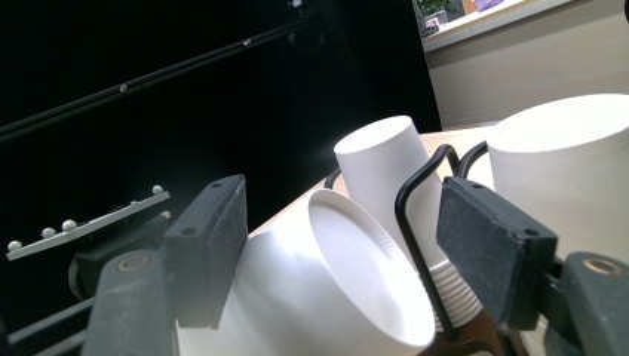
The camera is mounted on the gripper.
Q: I need to know which of pixel (141, 60) and pixel (223, 190) is farther from the camera.
A: pixel (141, 60)
Q: In terms of distance to the camera, which is greater: pixel (217, 298) or pixel (592, 224)?
A: pixel (592, 224)
Q: Along the viewing direction, how far away is pixel (373, 203), in centimetres?
A: 20.4
